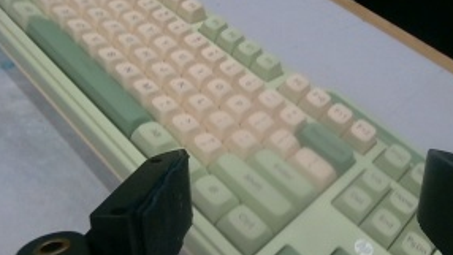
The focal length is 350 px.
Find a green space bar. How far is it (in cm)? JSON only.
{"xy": [105, 92], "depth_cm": 19.8}
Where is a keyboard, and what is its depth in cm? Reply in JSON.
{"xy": [308, 243], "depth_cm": 17.1}
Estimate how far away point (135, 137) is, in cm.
18.6
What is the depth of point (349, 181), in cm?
20.3
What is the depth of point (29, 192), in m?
0.175
